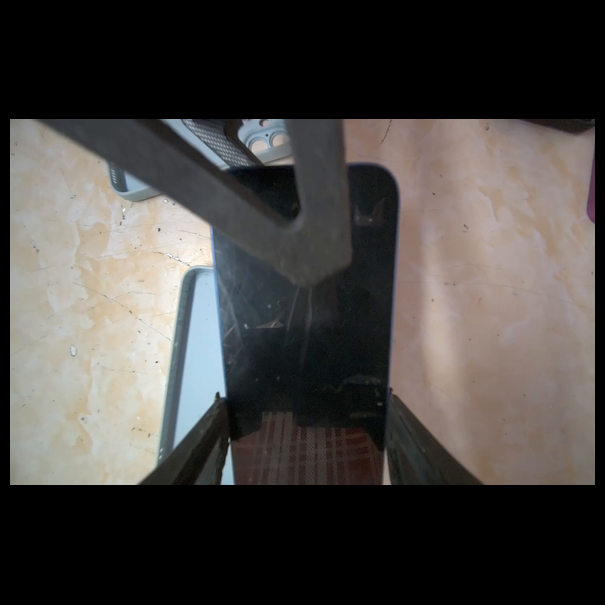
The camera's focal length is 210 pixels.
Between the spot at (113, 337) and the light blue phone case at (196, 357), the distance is 6.8 cm.
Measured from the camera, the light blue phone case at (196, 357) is 15.5 cm away.
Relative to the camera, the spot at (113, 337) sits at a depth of 15.8 cm.
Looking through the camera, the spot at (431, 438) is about 6.9 cm away.
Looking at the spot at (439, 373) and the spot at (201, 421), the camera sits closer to the spot at (201, 421).
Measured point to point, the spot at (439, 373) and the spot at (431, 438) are 9.6 cm apart.
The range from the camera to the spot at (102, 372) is 15.7 cm.
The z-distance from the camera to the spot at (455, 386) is 14.7 cm.
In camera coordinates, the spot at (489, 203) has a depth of 15.5 cm.
